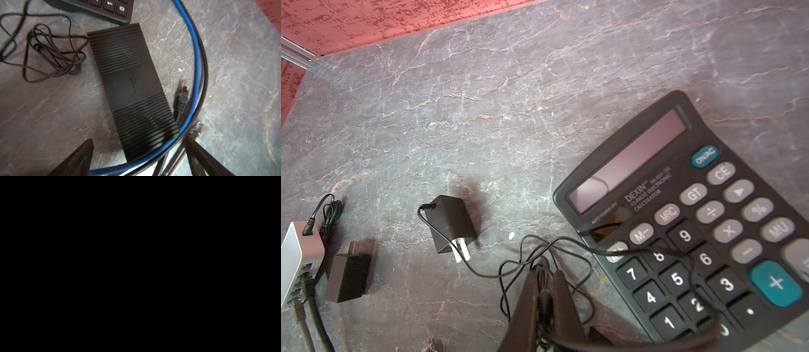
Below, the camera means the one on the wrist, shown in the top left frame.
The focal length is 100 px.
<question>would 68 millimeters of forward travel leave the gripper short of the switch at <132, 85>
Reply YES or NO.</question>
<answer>NO.</answer>
